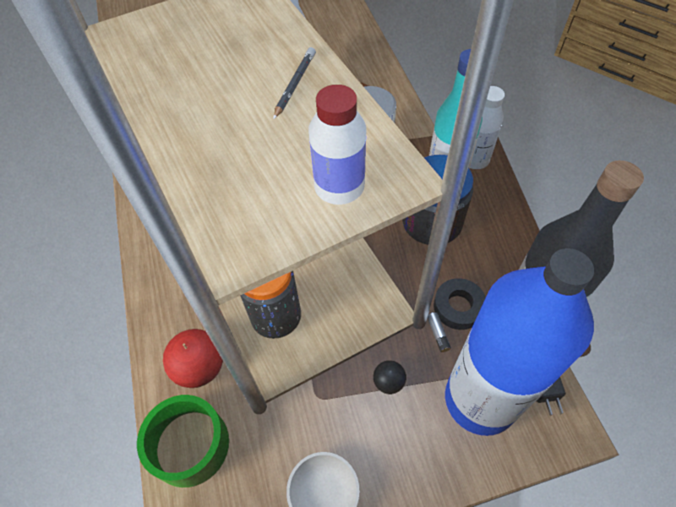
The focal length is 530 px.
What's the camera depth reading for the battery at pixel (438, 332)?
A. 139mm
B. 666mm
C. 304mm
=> B. 666mm
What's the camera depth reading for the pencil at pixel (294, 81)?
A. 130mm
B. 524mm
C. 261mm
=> B. 524mm
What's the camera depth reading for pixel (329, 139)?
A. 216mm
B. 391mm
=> B. 391mm
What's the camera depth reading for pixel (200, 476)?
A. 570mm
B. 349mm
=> A. 570mm
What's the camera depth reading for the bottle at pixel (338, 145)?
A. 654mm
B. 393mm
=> B. 393mm
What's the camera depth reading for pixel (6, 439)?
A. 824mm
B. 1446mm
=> B. 1446mm
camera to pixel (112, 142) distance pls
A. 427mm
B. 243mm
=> B. 243mm
